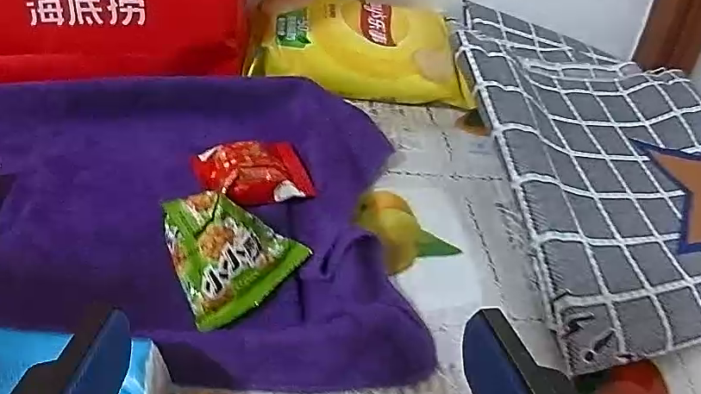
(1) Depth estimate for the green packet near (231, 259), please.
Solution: 267 millimeters
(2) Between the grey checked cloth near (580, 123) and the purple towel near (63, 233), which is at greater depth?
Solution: the grey checked cloth
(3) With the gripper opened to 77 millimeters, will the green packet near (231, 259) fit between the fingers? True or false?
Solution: true
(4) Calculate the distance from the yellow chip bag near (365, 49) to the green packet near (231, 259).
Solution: 216 millimeters
